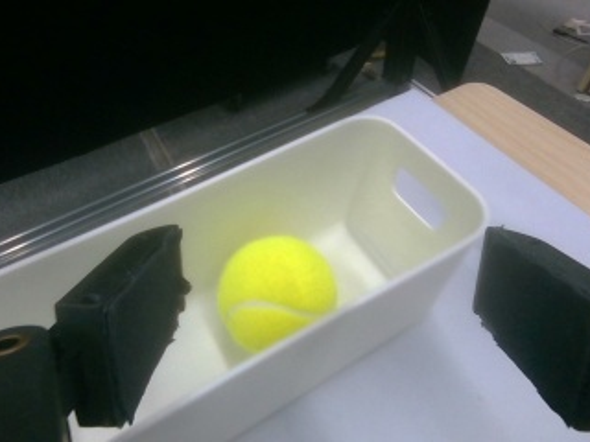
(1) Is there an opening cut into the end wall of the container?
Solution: Yes, there is.
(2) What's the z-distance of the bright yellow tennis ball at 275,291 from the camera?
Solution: 20.5 cm
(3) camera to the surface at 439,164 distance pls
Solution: 20.6 cm
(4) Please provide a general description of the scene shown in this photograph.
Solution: A bright yellow tennis ball rests inside a white rectangular container with a cut-out handle, which stands on a pale surface. Two dark gripper fingers extend into view from the left and right sides. The background is mostly dark, with a strip of light wood at the right and a grey floor beyond.
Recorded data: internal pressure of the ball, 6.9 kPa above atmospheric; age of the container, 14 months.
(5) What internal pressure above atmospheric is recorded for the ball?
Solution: The recorded internal pressure of the ball is 6.9 kPa above atmospheric.
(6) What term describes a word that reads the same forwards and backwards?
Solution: Such a word is called a palindrome.
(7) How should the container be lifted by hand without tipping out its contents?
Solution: It should be held securely at both ends and kept level while being raised.
